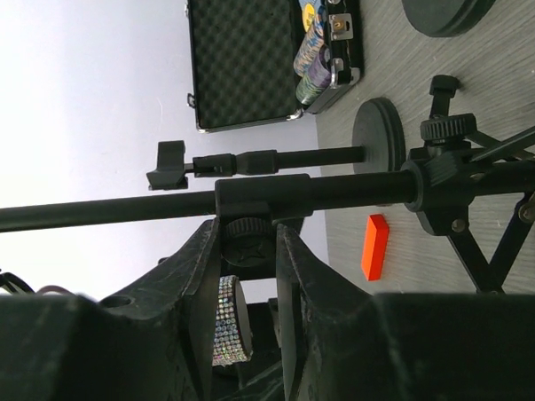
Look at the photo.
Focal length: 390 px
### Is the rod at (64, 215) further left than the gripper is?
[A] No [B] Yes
[B]

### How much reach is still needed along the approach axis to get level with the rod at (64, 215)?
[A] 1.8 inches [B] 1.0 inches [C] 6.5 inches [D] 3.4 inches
[B]

